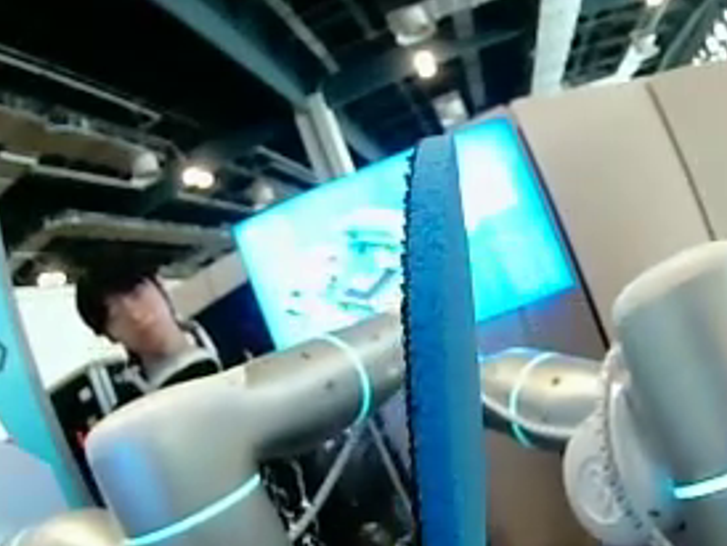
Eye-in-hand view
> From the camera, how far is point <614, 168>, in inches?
Close to 75.9 in.
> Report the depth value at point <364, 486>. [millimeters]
Its depth is about 2202 mm.
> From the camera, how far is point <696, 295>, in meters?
I'd estimate 0.227 m.
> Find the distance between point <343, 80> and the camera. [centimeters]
628.9 cm or so.
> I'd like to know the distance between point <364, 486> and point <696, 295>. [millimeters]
I'd say 2164 mm.
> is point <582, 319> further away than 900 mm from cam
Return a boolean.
true
